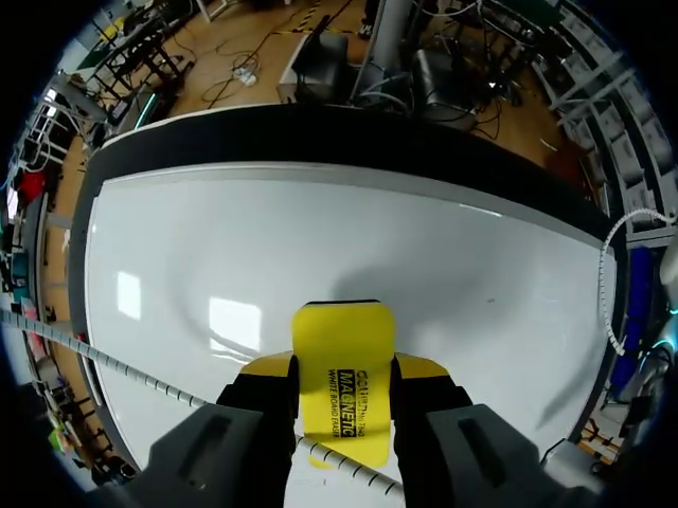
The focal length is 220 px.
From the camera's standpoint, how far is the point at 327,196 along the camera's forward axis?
0.529 feet

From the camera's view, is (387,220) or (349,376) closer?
(349,376)

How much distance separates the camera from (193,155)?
16.5 cm

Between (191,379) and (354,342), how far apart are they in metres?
0.177

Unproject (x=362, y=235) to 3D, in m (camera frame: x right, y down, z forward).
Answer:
(0.013, -0.017, 0.160)

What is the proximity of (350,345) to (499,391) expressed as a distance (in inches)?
7.67

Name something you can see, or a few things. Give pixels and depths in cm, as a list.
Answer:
- white board (319, 234): 16.0 cm
- eraser (341, 370): 9.0 cm

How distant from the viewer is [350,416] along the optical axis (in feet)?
0.281

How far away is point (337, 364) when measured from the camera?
9.0 centimetres

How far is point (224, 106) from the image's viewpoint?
3.301 feet

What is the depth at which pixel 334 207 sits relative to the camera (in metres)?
0.161

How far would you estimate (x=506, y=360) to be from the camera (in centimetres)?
15.9

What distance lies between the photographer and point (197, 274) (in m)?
0.156

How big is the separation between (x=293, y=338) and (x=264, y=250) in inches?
3.39

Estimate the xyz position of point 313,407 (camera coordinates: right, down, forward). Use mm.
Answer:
(-15, 70, 87)

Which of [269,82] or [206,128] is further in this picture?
[269,82]

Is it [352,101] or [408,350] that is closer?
[408,350]

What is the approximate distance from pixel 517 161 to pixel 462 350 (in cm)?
20.8
